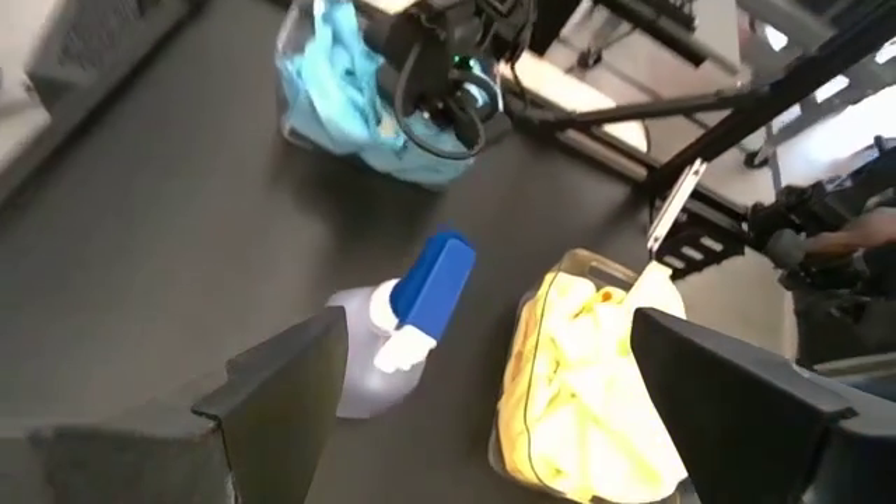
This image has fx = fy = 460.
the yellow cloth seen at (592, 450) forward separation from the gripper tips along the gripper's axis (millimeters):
247
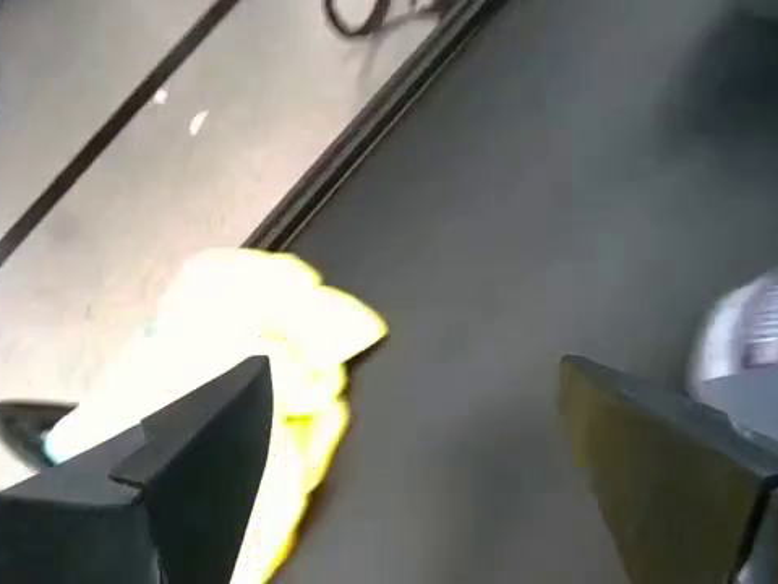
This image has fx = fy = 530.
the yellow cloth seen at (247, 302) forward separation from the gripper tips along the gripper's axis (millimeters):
238
